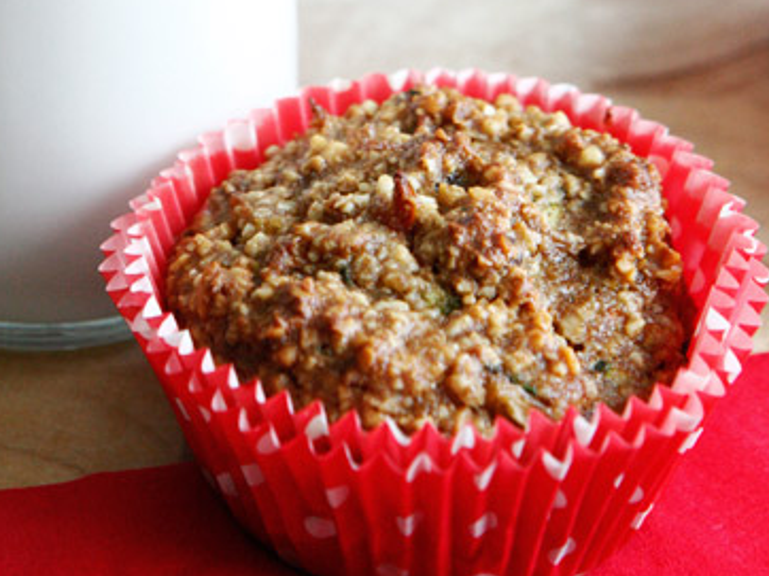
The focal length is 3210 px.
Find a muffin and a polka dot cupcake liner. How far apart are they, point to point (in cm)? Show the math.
Muffin: at (466, 434), depth ≈ 32.3 cm
Polka dot cupcake liner: at (428, 472), depth ≈ 32.2 cm
Gap in the image plane ≈ 0.5 cm
Depth gap = 32.3 − 32.2 = 0.1 cm
Distance = √(gap in the image plane² + depth gap²) = √(0.5² + 0.1²) = 0.5 cm
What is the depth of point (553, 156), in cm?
36.1
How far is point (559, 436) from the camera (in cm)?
32.4
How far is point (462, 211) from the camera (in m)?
0.344
